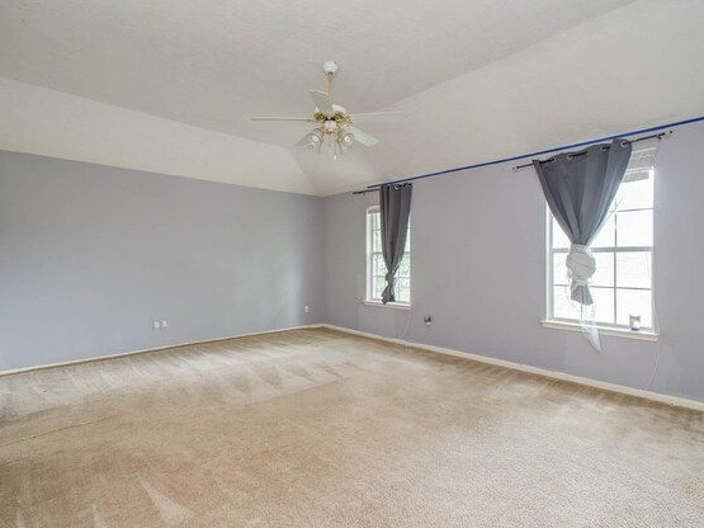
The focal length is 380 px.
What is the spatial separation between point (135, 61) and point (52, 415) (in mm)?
3132

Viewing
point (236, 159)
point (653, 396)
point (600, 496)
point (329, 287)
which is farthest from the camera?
point (329, 287)

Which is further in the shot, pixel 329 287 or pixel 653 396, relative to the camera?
pixel 329 287

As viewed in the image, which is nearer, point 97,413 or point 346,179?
point 97,413

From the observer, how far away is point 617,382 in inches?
149

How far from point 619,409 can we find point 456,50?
3.38 m

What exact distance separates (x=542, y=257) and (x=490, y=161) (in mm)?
1344

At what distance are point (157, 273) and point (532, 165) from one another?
515 centimetres

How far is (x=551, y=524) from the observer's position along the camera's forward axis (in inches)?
74.9

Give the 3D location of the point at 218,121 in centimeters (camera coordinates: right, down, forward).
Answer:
(-168, -180, 484)

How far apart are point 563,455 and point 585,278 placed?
2.01 metres

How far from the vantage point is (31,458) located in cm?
255

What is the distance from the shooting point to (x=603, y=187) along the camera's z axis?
3.78 metres

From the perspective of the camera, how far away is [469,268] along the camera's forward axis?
5.05 m

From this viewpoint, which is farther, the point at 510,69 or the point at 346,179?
the point at 346,179

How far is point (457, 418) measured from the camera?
3176 mm

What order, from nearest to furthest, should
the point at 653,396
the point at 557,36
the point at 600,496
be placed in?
the point at 600,496 < the point at 557,36 < the point at 653,396

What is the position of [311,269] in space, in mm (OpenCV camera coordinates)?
(-773, 107, 7328)

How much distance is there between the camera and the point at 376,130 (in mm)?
4971

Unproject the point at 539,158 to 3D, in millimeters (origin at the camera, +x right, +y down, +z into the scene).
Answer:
(2138, -1207, 4360)

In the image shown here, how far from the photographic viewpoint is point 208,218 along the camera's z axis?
602 cm

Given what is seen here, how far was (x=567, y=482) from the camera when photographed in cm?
227

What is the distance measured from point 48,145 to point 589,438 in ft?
20.4
